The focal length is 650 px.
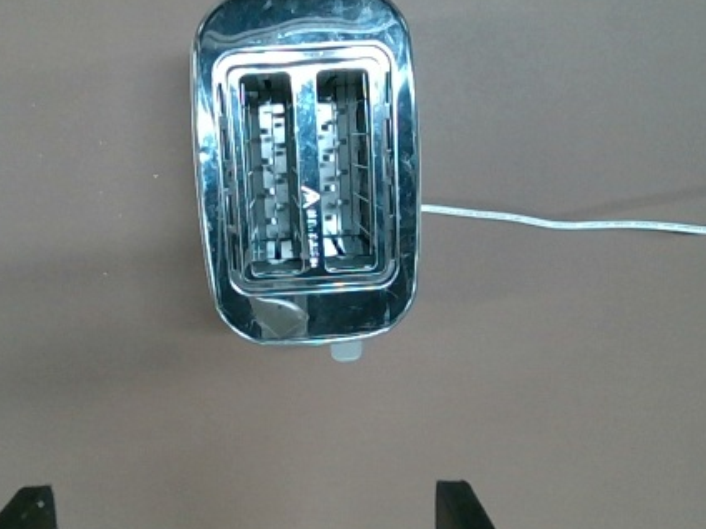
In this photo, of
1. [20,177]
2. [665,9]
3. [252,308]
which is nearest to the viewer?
[252,308]

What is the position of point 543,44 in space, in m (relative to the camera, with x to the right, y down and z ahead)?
(0.178, -0.208, 0.625)

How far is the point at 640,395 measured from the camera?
2.319ft

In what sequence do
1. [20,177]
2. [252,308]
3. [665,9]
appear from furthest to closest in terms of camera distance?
[665,9] → [20,177] → [252,308]

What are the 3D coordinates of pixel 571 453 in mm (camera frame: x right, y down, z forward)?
(231, 202, 712)

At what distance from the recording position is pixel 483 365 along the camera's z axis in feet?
2.236

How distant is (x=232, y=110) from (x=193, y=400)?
34.1 centimetres

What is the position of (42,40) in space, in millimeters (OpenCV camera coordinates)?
(-289, -209, 570)

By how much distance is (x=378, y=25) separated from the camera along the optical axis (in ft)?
1.416

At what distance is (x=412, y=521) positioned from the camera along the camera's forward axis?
708mm

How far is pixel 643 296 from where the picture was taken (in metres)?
0.685

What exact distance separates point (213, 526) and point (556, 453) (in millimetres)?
376

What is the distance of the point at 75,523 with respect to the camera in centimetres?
66.6

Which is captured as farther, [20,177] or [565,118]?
[565,118]

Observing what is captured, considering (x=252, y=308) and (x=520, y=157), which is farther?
(x=520, y=157)

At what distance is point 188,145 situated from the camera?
60.5 cm

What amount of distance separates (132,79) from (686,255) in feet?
1.885

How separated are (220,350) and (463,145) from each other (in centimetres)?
31.5

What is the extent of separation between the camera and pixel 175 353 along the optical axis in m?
0.643

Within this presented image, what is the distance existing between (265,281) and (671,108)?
44.6 cm

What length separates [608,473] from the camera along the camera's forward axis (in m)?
0.721

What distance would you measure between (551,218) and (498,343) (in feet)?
0.448

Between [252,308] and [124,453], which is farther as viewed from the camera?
[124,453]
